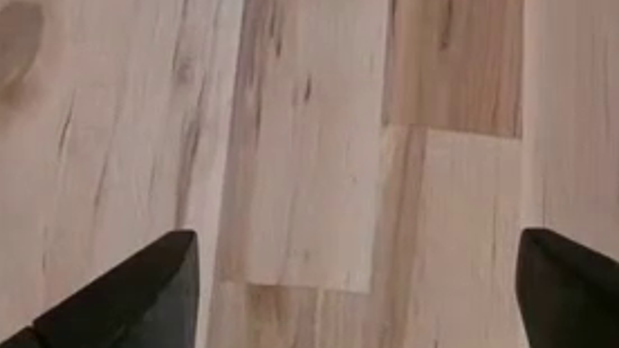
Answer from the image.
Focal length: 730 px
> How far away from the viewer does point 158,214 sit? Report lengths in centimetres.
20.3
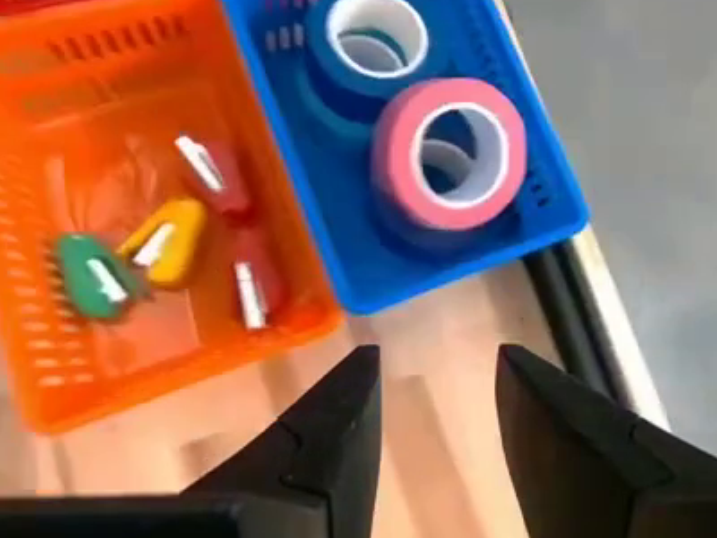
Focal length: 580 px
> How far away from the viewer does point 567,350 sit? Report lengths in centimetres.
28.2
